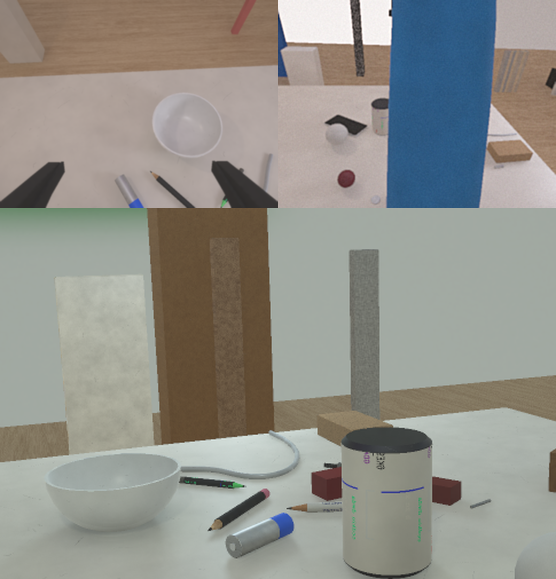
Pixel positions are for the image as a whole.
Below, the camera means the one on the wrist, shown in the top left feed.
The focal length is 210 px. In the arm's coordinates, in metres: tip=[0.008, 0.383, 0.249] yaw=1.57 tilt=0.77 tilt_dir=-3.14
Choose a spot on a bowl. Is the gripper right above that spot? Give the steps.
Bowl: pixel (187, 125)
Going straight down, the gripper lands at: (138, 201)
Error right in the picture ≈ 0.105 m
Error up in the picture ≈ 0.149 m
Picture right, in the arm's axes = (cos(yaw), sin(yaw)) = (cos(1.57), sin(1.57)) = (0.001, 1.000)
Picture up, in the arm's axes = (-sin(yaw), cos(yaw)) = (-1.000, 0.001)
Move = error right · picture right + error up · picture up = 0.105 · (0.001, 1.000) + 0.149 · (-1.000, 0.001) = (-0.149, 0.105) m
New position = tip + move = (0.008, 0.383) + (-0.149, 0.105) = (-0.141, 0.488) m
Length of the move = √((-0.149)² + 0.105²) = 0.182 m
Lined up (within 0.02 m)? 0.182 ≥ 0.02, so no
